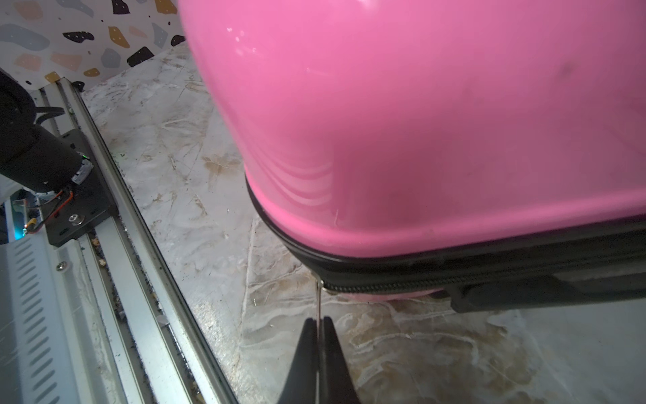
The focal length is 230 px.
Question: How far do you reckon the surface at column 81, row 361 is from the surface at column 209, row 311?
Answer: 11.4 cm

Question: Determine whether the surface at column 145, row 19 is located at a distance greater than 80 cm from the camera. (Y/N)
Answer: N

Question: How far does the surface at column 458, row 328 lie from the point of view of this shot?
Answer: 18.5 cm

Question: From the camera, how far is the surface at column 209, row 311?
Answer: 21.3 cm

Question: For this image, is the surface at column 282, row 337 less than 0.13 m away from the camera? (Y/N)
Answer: N

